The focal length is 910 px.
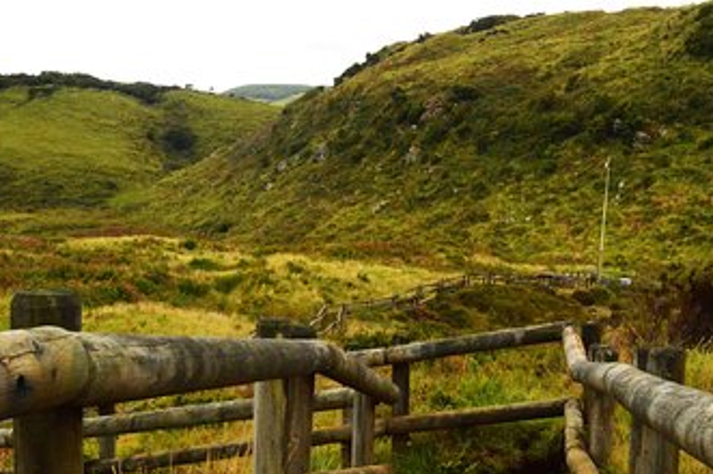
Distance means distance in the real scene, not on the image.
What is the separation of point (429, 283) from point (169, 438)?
19133mm

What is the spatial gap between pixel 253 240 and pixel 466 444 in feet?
163

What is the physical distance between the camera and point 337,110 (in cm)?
7632

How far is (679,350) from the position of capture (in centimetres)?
425

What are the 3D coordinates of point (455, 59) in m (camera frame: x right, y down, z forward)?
(8.50, -14.94, 78.29)

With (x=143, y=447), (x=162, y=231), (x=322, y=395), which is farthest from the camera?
(x=162, y=231)

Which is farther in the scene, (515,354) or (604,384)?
(515,354)

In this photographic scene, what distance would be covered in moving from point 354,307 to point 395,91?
48721 millimetres

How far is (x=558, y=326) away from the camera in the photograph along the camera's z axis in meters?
8.16

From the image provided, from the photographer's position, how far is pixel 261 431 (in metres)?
4.25

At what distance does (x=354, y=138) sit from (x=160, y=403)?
55.6 m

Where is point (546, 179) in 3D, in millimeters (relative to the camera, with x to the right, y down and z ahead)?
(10582, -3213, 50441)

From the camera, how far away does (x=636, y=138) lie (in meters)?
49.8

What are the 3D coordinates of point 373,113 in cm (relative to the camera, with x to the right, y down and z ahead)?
(146, -930, 7079)

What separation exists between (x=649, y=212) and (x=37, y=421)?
42507 mm

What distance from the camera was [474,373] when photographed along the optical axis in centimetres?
1082

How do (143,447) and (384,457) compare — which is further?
(143,447)

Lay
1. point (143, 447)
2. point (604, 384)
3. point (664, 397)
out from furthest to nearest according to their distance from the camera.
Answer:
point (143, 447) > point (604, 384) > point (664, 397)

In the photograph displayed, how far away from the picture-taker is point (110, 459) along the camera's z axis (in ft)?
23.9

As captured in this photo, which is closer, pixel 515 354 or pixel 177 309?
pixel 515 354

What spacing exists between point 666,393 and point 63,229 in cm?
6311

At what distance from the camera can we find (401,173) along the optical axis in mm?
59825

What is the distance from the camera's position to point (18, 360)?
1.96 metres
